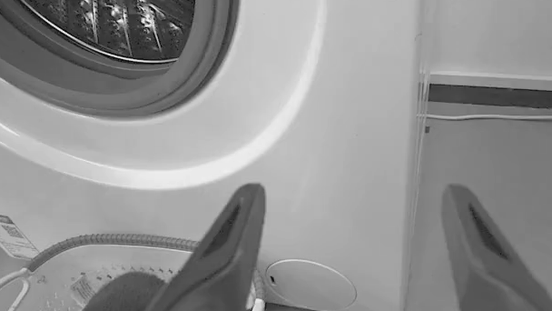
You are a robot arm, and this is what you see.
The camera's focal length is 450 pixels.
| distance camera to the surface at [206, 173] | 461 millimetres. |
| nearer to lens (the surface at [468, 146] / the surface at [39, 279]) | The surface at [39, 279]. |
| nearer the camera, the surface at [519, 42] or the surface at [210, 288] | The surface at [210, 288]. |
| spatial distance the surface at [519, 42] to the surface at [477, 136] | 192 millimetres. |
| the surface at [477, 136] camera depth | 821 millimetres. |
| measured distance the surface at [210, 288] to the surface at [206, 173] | 383 millimetres. |
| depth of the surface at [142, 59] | 534 millimetres. |
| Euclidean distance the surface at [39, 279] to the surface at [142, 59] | 289 millimetres. |
